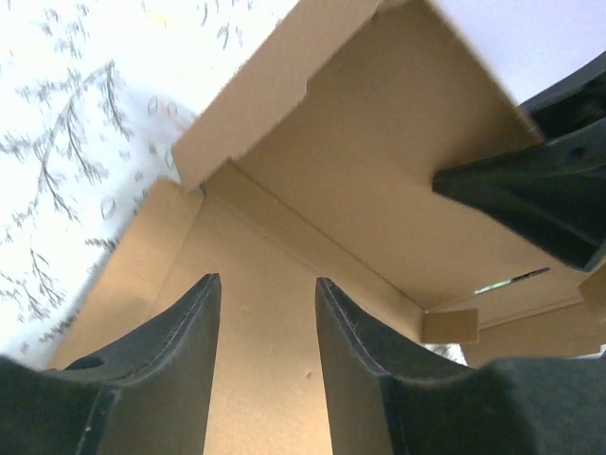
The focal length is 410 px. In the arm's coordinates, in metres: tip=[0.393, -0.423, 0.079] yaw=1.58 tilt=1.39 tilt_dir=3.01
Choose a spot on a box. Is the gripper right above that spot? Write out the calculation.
Box: at (364, 104)
Where the gripper would land: (189, 320)
Error right in the picture ~ 0.034 m
Error up in the picture ~ 0.087 m
Picture right, in the arm's axes = (cos(yaw), sin(yaw)) = (cos(1.58), sin(1.58)) = (-0.009, 1.000)
Picture up, in the arm's axes = (-sin(yaw), cos(yaw)) = (-1.000, -0.009)
Move = error right * picture right + error up * picture up = 0.034 * (-0.009, 1.000) + 0.087 * (-1.000, -0.009) = (-0.087, 0.033) m
Target = tip + move = (0.393, -0.423) + (-0.087, 0.033) = (0.306, -0.390) m
Distance to move = sqrt((-0.087)**2 + 0.033**2) = 0.093 m
Lined up (within 0.02 m)? 0.093 >= 0.02, so no
